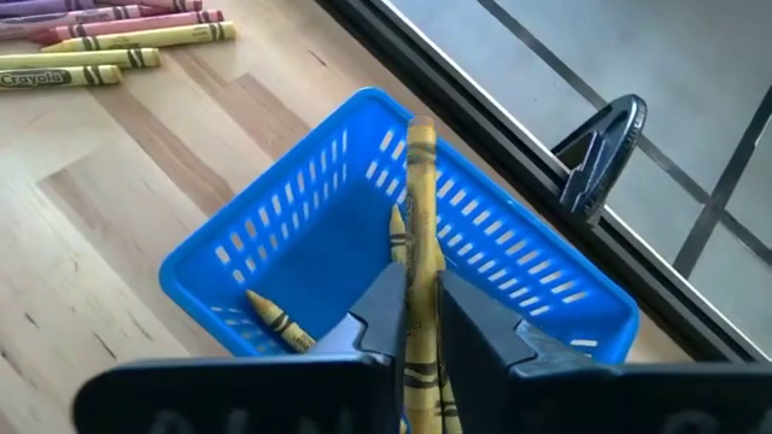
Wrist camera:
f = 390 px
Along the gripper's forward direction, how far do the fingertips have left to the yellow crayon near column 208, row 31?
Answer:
About 14.5 cm along the axis.
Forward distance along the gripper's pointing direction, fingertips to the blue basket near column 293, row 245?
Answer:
Something like 7.7 cm.
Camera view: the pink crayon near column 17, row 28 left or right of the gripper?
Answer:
Left, that's it.
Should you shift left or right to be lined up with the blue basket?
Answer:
Left, that's it.
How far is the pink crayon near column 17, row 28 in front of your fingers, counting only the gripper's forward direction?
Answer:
About 11.6 cm along the axis.
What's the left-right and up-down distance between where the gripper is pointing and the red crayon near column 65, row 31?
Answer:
Go 17.8 cm to the left and 7.5 cm up.
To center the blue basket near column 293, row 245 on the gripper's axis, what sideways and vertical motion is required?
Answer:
To center the blue basket near column 293, row 245 on the tool axis, the gripper moves 5.9 cm to the left and 2.3 cm down.
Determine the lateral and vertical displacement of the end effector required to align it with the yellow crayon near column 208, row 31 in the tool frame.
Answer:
Just 11.5 cm to the left and 7.7 cm up.
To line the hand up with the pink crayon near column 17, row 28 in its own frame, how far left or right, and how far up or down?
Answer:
To center the pink crayon near column 17, row 28 on the tool axis, the gripper moves 19.6 cm to the left and 7.6 cm up.
